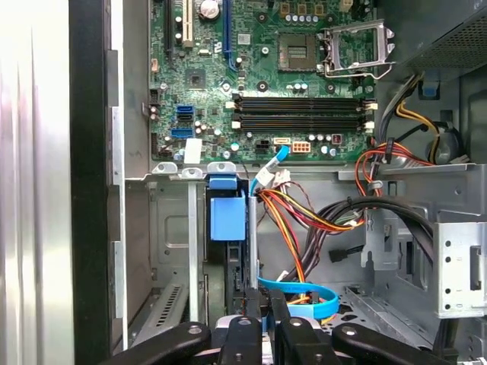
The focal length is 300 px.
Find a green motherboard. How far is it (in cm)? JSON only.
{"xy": [237, 84], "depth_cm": 32.2}
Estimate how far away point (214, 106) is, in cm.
32.0
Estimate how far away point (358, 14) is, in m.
0.326
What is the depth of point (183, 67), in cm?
31.8
